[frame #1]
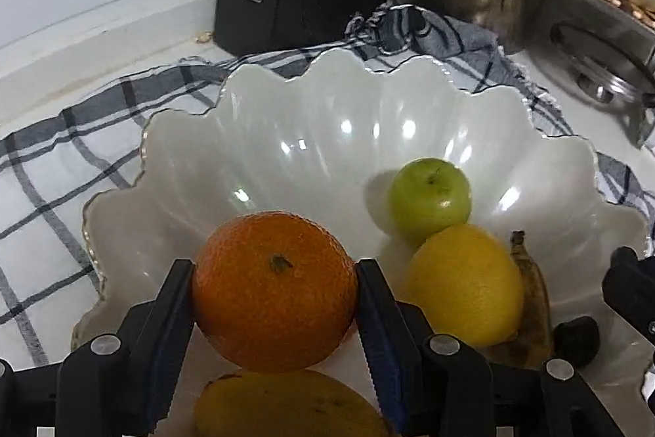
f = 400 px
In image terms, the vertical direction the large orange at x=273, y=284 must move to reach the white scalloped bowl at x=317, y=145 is up.
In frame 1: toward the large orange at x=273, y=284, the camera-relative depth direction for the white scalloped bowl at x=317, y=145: closer
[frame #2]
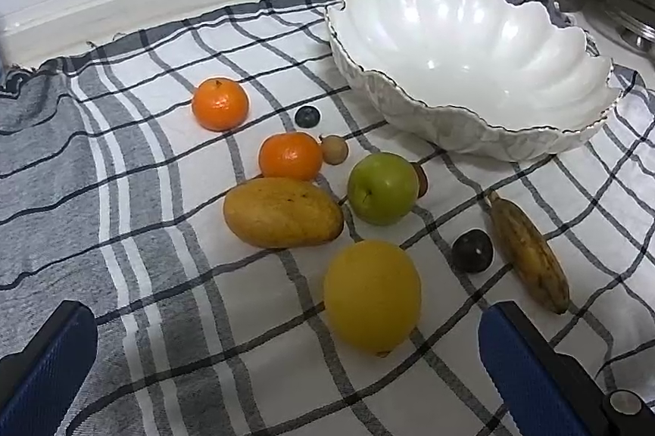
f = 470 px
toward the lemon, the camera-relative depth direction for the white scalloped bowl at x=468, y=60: closer
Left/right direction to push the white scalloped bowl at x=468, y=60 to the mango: left.
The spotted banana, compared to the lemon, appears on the right side in the image.
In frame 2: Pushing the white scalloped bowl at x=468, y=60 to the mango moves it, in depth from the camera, closer
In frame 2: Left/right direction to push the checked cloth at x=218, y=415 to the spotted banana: right.
